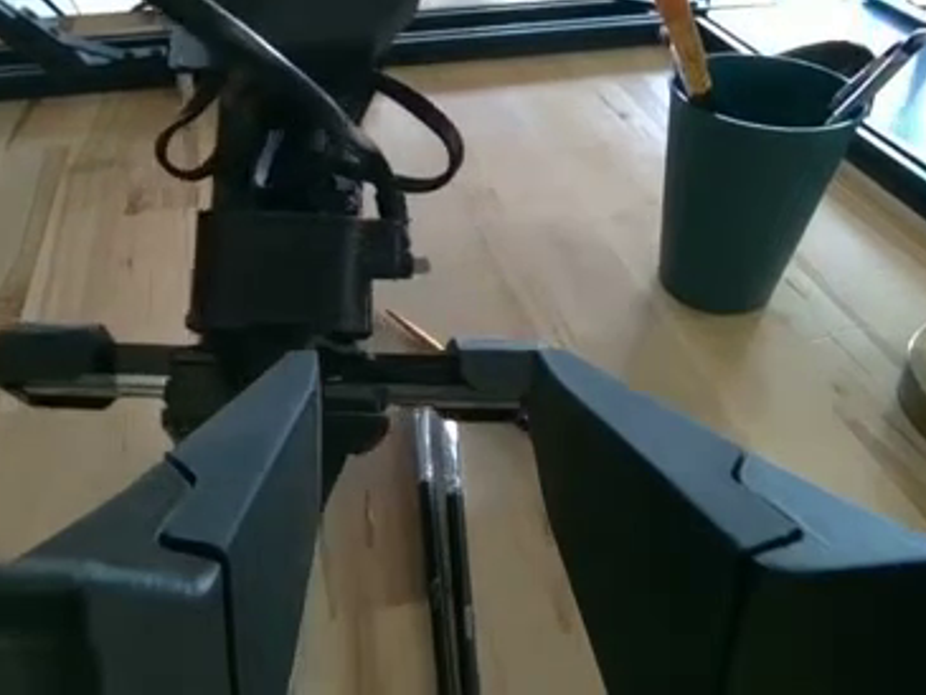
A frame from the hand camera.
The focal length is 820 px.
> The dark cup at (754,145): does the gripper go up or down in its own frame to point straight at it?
Go down.
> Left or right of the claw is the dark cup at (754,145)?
Right for the dark cup at (754,145).
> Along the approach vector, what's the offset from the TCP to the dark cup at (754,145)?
0.234 metres more.
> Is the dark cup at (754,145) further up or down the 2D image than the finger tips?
In the 2D image, the dark cup at (754,145) appears further up.
